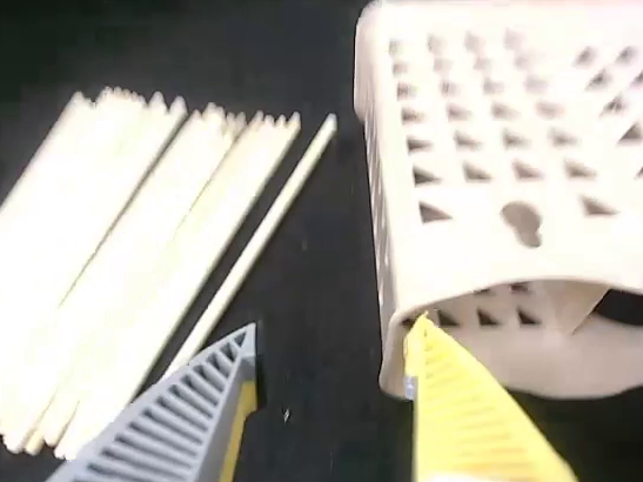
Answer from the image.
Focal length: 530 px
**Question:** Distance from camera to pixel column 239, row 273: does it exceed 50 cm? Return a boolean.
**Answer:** false

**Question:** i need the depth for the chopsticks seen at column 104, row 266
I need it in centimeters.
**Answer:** Its depth is about 24.9 cm.

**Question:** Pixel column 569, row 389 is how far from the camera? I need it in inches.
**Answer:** Depth: 8.2 in.

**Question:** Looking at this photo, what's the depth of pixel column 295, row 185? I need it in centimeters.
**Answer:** The depth is 27.6 cm.

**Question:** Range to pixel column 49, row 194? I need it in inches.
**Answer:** 10.9 in or so.

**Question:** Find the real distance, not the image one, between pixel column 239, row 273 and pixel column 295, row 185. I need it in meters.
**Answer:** 0.059 m or so.

